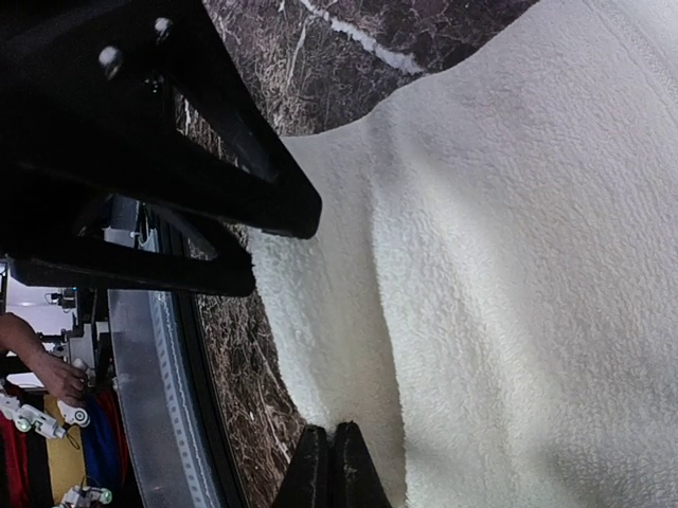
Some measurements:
In the depth comparison of pixel (x=586, y=384) and pixel (x=273, y=155), the closer one is pixel (x=586, y=384).
Of pixel (x=337, y=319) and pixel (x=311, y=160), the camera is farther from pixel (x=311, y=160).
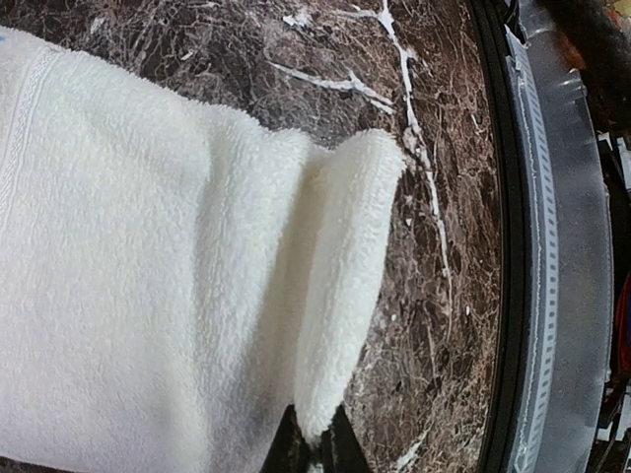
Of pixel (x=147, y=186) and pixel (x=522, y=316), the camera is farther from pixel (x=522, y=316).
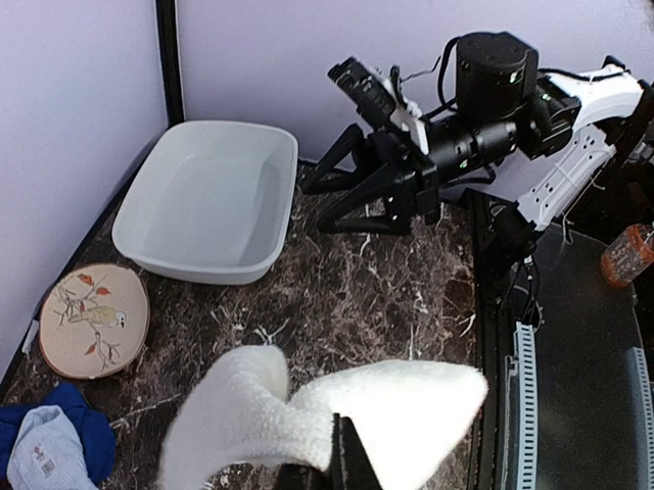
Of pixel (x=331, y=213) and pixel (x=145, y=277), the camera is farther from pixel (x=145, y=277).
